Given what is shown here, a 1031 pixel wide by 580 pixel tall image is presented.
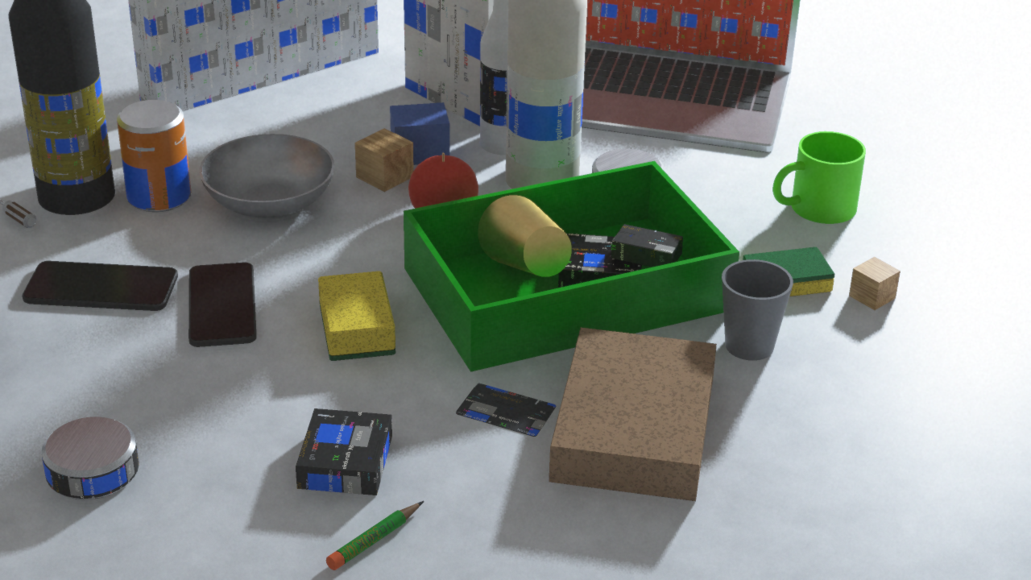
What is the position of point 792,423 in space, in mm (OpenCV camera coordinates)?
(270, 130, 1692)

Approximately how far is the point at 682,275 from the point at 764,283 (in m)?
0.08

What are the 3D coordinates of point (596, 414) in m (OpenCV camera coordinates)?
(0.076, 0.117, 1.628)

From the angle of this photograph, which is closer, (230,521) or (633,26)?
(230,521)

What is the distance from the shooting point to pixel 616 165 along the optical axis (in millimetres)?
2025

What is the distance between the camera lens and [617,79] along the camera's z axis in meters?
2.25

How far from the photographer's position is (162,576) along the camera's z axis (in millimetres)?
1502

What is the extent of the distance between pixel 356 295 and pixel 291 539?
33.4 centimetres

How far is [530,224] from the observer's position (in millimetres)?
1804

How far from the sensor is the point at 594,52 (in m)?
2.31

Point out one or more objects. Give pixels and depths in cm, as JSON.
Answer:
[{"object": "cup", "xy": [523, 237], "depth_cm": 179.4}, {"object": "can", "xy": [90, 457], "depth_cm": 157.6}]

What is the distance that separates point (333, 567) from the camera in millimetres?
1508

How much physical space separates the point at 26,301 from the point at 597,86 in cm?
78.9

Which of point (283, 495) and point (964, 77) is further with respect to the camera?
point (964, 77)

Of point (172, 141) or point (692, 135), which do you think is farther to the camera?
point (692, 135)

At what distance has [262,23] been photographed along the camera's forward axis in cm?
219.2

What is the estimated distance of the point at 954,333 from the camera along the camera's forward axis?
182.1 centimetres

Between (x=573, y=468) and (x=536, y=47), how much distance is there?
0.54 m
